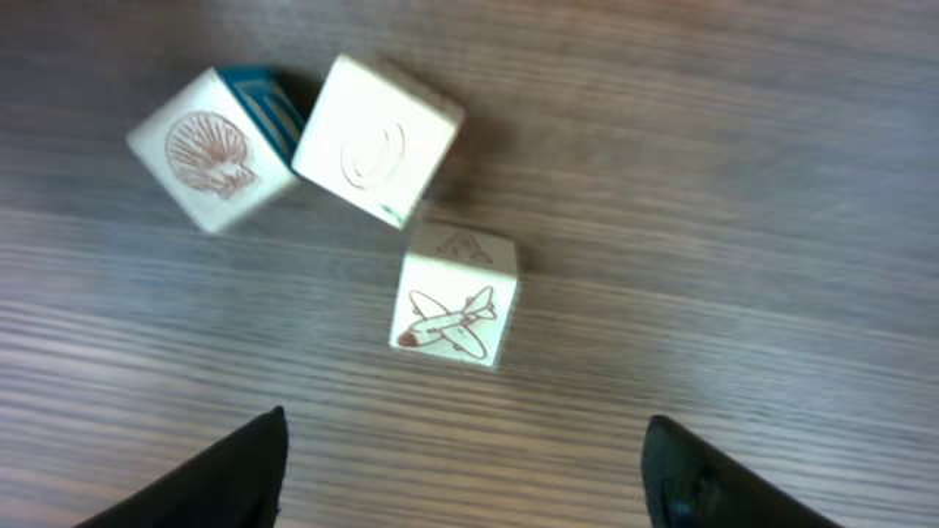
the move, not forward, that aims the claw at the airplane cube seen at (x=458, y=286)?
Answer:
2 millimetres left; 14 millimetres up
